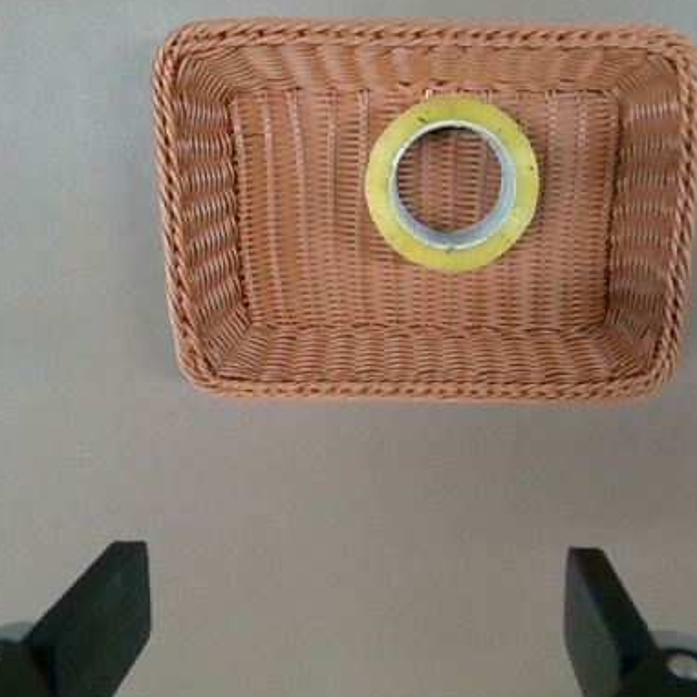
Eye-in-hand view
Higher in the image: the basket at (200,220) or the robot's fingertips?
The basket at (200,220) is higher in the image.
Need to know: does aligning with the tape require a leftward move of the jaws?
No
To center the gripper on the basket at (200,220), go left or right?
Confirmed: left.
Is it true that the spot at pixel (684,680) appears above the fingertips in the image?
No.
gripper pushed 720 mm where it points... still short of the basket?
No
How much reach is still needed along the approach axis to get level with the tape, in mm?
The tape is 364 mm ahead.
